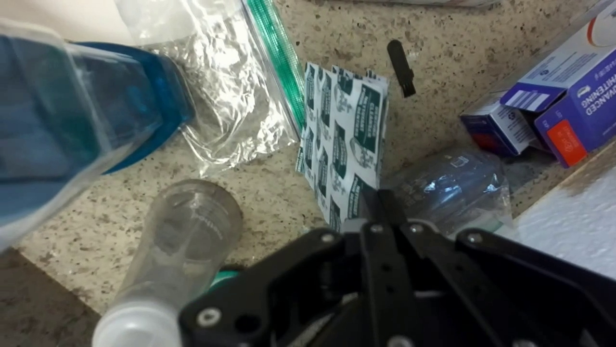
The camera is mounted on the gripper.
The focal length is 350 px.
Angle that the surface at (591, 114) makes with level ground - 2 deg
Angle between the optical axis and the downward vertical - 17 deg
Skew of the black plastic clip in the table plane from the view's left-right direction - 65 deg
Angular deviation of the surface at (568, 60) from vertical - 9 deg
